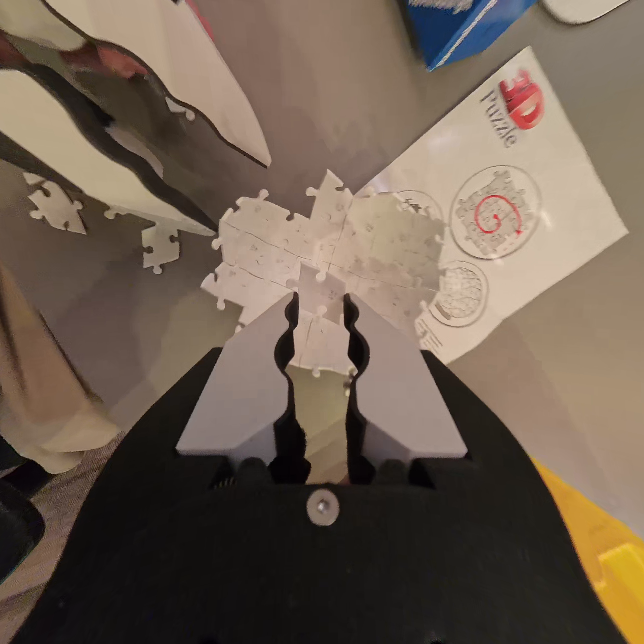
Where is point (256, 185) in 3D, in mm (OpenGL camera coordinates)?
(-47, 98, -194)

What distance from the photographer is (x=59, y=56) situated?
0.573 feet

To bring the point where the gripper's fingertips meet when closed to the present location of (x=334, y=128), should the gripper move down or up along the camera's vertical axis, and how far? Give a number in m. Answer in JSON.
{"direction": "up", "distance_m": 0.118}

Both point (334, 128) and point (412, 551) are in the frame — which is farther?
point (334, 128)

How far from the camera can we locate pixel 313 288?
0.18 metres

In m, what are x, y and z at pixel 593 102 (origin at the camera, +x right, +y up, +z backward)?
(0.183, 0.148, -0.182)

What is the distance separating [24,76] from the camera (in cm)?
9.5

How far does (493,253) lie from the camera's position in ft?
0.67

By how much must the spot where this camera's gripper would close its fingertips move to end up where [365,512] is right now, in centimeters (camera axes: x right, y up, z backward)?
(0.7, -4.9, 10.4)

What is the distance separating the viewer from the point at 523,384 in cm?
23.0

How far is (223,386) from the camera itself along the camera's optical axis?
0.08 metres

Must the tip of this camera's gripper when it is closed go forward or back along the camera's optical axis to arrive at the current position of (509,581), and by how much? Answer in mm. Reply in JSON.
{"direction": "back", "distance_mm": 111}

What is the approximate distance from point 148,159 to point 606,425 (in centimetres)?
41.0

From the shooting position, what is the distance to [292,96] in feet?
0.59

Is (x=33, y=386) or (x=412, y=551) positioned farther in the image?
(x=33, y=386)

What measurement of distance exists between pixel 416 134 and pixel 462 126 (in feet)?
0.10

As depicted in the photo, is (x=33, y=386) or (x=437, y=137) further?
(x=33, y=386)

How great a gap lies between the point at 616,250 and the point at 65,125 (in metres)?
0.34

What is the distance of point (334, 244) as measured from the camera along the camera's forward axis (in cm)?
18.2

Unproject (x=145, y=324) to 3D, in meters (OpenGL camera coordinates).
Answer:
(-0.142, -0.002, -0.216)

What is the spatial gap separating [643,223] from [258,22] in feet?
0.99

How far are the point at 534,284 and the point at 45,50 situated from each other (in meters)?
0.37

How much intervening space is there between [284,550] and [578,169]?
0.917 feet

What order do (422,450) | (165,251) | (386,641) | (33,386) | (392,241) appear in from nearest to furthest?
1. (386,641)
2. (422,450)
3. (392,241)
4. (165,251)
5. (33,386)

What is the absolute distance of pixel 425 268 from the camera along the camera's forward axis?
0.552 feet

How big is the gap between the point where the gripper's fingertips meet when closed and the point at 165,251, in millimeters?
134

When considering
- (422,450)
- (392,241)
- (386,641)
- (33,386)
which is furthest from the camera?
(33,386)
